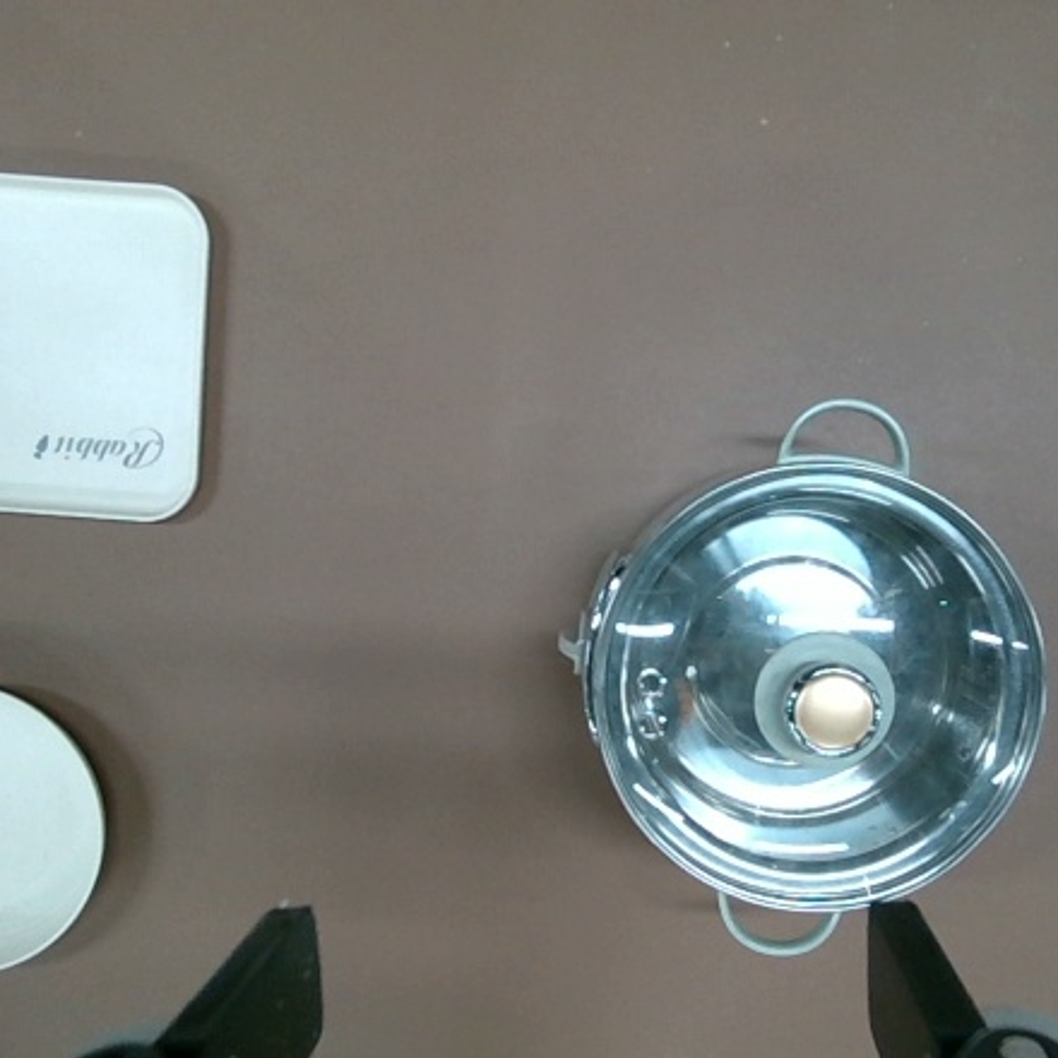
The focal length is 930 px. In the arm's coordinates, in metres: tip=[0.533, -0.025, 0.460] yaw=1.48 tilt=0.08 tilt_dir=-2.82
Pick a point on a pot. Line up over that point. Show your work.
Pot: at (806, 655)
Going straight down, the gripper lands at: (648, 669)
Offset right in the picture: about 0.079 m
Offset up in the picture: about 0.009 m
Picture right, in the arm's axes = (cos(yaw), sin(yaw)) = (cos(1.48), sin(1.48)) = (0.091, 0.996)
Picture up, in the arm's axes = (-sin(yaw), cos(yaw)) = (-0.996, 0.091)
Move = offset right * picture right + offset up * picture up = 0.079 * (0.091, 0.996) + 0.009 * (-0.996, 0.091) = (-0.002, 0.080) m
New position = tip + move = (0.533, -0.025) + (-0.002, 0.080) = (0.531, 0.055) m
Distance to move = sqrt((-0.002)^2 + 0.080^2) = 0.080 m
Lined up to begin with (within 0.02 m)? 0.080 >= 0.02, so no
